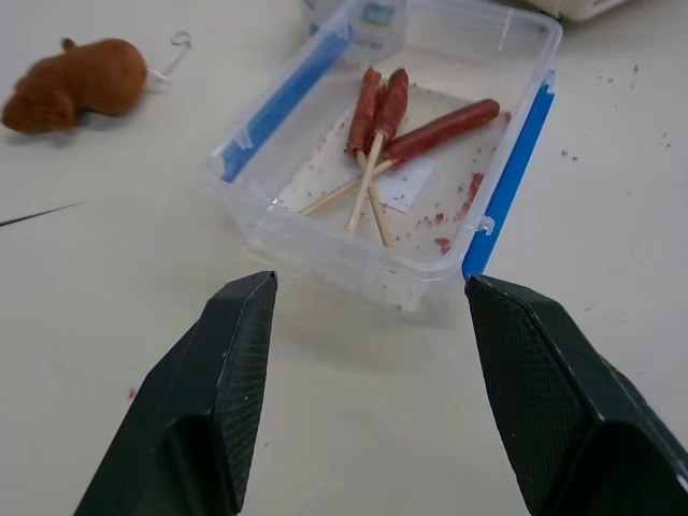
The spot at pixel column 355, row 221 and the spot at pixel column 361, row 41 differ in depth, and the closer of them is the spot at pixel column 355, row 221.
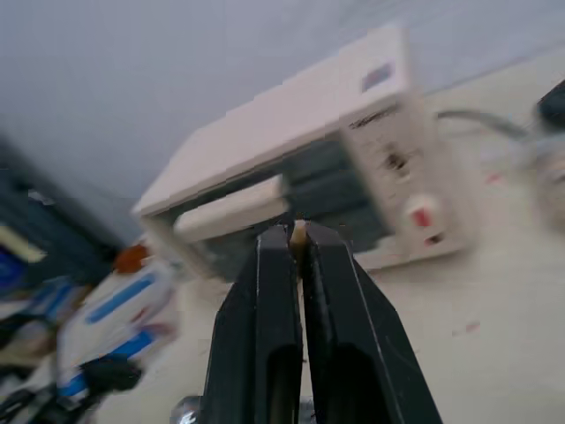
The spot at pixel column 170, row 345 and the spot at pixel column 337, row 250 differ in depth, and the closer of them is the spot at pixel column 337, row 250.
